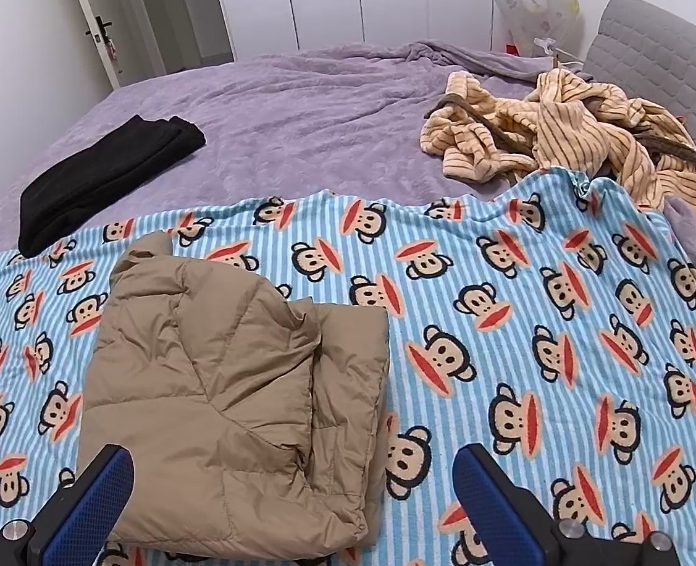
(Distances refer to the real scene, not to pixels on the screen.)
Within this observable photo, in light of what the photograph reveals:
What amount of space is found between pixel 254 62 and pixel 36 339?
1189 millimetres

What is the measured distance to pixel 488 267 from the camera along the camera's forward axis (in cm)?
52.3

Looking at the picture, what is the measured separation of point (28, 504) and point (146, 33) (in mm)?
3427

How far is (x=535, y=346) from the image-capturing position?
1.413 ft

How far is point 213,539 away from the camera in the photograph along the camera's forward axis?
0.20m

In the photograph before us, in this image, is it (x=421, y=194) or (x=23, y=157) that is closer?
(x=421, y=194)

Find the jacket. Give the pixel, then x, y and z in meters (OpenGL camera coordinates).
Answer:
(241, 407), at (-0.083, -0.097, -0.279)

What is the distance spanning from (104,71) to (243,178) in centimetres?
204.8

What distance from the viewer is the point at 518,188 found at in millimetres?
582

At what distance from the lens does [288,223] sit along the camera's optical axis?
58.5 cm

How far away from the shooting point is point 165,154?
711 millimetres

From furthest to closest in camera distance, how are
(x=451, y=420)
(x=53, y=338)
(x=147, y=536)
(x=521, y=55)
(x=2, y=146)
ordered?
(x=521, y=55) > (x=2, y=146) > (x=53, y=338) > (x=451, y=420) > (x=147, y=536)

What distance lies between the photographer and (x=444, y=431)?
0.37 m

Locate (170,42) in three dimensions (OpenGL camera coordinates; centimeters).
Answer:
(-167.0, 257.3, -304.1)

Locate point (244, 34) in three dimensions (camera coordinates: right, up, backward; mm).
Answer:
(-516, 1455, -1793)

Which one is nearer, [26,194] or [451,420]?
[451,420]

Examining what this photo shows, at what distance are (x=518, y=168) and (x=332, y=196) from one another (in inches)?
14.34

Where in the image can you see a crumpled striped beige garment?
[568,129]

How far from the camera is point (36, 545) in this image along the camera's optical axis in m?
0.05
